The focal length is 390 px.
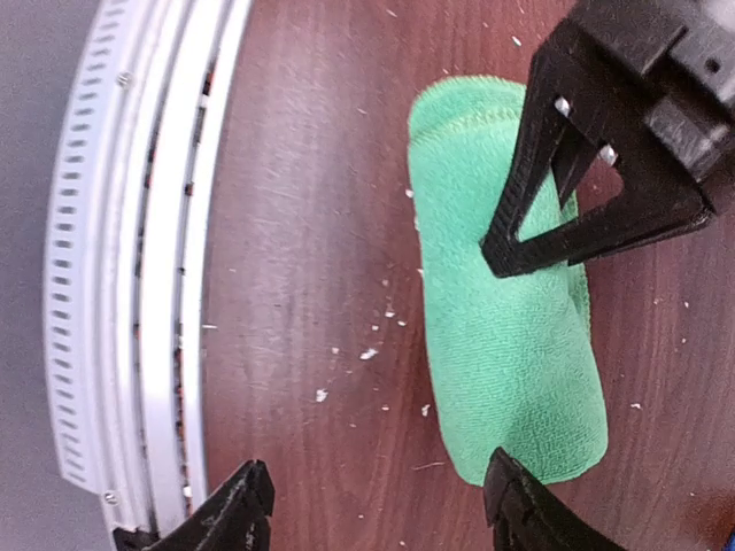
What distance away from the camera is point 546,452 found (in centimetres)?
11.1

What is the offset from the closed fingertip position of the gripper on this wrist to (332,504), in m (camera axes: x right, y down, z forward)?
(-0.024, 0.075, 0.099)

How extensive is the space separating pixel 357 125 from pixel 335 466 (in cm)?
17.8

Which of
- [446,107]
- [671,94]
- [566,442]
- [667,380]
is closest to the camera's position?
[671,94]

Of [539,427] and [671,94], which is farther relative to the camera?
[539,427]

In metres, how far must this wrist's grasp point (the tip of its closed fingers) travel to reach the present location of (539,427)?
0.06

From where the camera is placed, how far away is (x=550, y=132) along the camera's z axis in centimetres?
10.7

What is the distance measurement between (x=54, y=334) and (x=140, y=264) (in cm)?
9.1

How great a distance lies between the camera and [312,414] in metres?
0.19

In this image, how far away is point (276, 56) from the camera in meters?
0.19

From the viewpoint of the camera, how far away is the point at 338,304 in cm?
18.9

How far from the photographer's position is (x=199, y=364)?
19.3 cm

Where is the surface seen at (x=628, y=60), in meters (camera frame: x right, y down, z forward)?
(0.057, -0.047, 0.064)

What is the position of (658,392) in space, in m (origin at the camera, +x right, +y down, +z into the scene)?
(0.169, 0.070, 0.181)

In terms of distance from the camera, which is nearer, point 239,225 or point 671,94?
point 671,94

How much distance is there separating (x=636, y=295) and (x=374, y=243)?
14.7 cm

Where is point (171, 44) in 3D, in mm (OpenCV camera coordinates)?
(-125, -143, 191)

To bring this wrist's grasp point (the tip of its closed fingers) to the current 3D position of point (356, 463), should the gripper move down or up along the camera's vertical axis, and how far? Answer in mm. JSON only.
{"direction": "down", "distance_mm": 46}

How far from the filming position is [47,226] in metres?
0.20

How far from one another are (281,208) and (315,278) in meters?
0.04

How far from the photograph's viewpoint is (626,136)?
0.259 feet

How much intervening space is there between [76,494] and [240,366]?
19.1 cm

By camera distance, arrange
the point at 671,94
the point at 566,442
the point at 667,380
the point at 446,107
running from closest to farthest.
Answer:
1. the point at 671,94
2. the point at 566,442
3. the point at 446,107
4. the point at 667,380

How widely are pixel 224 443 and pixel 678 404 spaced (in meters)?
0.27

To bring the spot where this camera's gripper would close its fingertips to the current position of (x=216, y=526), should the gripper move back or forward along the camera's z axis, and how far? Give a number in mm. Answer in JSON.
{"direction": "back", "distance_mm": 31}

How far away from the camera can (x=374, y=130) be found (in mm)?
187
